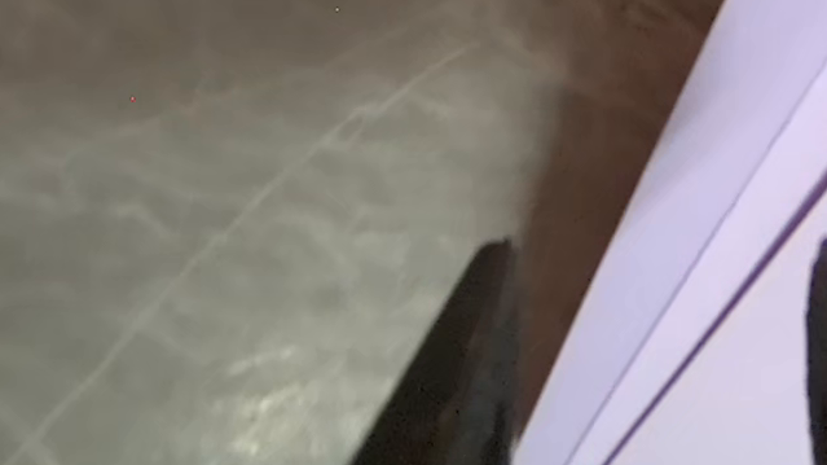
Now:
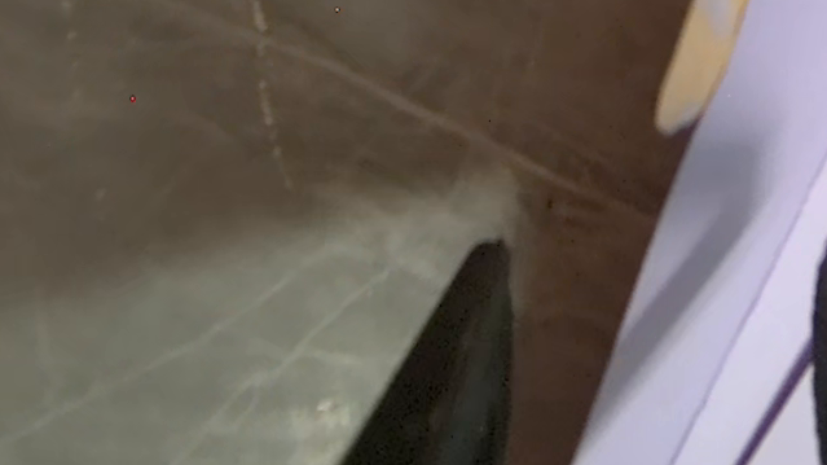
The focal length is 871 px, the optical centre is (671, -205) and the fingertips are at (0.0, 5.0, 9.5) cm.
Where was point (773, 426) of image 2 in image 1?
[778, 253]
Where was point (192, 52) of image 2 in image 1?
out of view
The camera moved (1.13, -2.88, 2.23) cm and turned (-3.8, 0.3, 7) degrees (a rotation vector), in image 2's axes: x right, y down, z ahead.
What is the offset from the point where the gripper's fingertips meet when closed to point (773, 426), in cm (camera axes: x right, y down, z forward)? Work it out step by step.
Match in image 1: (778, 253)
Lens distortion: small
Corrected for the turn = (778, 253) rotated by (3.8, -0.3, -7) degrees = (820, 166)
Disparity in y = 166 - 426 = -260 px
Pixels from centre = 166 - (-205) = 371 px
Depth = (focal length * move down - pixels from centre * move ahead) / disparity = (871 * (-2.88) - 371 * 2.23) / (-260) = (-2508.48 - 827.33) / (-260) = -3335.81 / (-260) = 12.8 cm
Right of the camera ≈ 1.5 cm
Down from the camera ≈ 8.7 cm
From the fingertips = (right, down, depth) - fingertips = (1.5, 8.7, 12.8) - (0.0, 5.0, 9.5) = (1.5, 3.7, 3.3) cm
Between the fingers? no
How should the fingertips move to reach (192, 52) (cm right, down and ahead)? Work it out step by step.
Match in image 1: out of view, so can't triangulate
Estimated depth ≈ 10.6 cm
Right of the camera ≈ -5.8 cm
Down from the camera ≈ 2.9 cm
From the fingertips = (right, down, depth) - fingertips = (-5.8, 2.9, 10.6) - (0.0, 5.0, 9.5) = (-5.8, -2.1, 1.1) cm
Between the fingers? no
